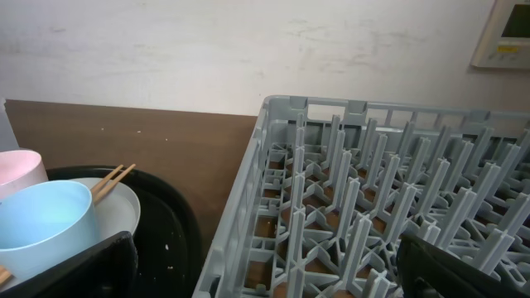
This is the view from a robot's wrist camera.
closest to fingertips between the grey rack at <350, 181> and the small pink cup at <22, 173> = grey rack
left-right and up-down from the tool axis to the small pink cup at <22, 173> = 244 mm left / 64 mm down
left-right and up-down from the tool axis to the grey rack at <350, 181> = 84 mm right / 66 mm down
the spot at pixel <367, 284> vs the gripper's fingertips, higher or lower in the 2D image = lower
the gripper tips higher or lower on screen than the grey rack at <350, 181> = lower
